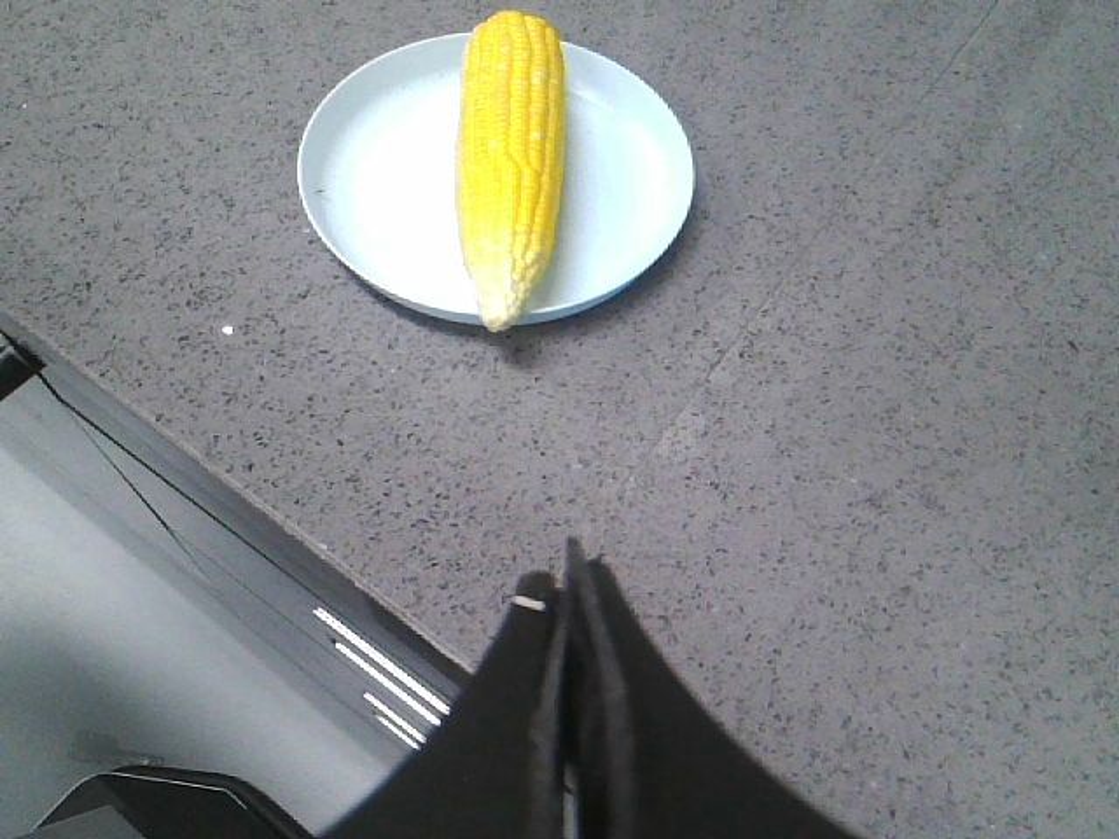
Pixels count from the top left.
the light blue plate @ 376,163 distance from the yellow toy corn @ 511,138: 3.4 inches
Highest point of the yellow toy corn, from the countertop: 2.1 inches
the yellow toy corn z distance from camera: 14.5 inches
